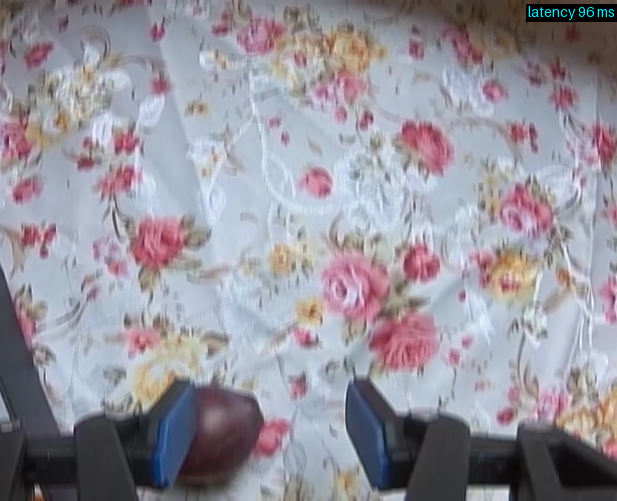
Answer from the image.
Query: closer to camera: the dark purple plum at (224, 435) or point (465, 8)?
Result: The dark purple plum at (224, 435) is nearer the lens.
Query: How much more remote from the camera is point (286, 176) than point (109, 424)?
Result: Looks like 12.7 centimetres.
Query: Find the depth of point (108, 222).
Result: I'd say 20.6 centimetres.
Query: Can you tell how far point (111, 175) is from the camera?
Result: Somewhere near 21.2 centimetres.
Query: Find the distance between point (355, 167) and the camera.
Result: Point (355, 167) sits about 22.3 centimetres away.
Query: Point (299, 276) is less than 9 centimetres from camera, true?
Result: no
